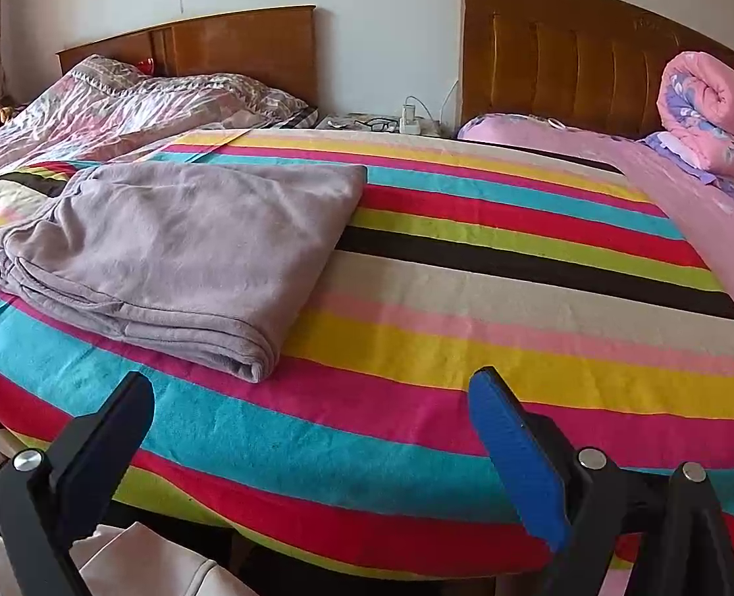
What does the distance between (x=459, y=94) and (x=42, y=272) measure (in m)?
1.605

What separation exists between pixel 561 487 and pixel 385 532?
0.156m

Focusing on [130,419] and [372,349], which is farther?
[372,349]

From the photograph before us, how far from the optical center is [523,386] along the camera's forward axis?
23.9 cm

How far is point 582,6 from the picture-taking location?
1127 mm

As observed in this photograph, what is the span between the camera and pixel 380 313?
0.955ft

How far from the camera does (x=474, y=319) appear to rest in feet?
0.946

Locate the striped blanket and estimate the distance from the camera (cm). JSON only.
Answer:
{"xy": [509, 304], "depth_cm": 30.2}

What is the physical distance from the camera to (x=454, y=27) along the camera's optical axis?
1358 mm

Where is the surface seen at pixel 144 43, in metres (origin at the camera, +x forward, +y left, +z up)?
(1.440, 1.032, 1.211)

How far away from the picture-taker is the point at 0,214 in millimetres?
366

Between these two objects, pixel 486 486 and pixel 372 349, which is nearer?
pixel 486 486

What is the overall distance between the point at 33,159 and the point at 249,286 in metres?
1.441

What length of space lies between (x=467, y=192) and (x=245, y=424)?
37.1 cm

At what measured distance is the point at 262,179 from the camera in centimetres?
35.9

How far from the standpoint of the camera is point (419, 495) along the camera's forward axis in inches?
7.58

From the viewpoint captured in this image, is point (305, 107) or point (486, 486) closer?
point (486, 486)

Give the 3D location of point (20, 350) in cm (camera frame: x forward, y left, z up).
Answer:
(23.0, 26.7, -4.8)
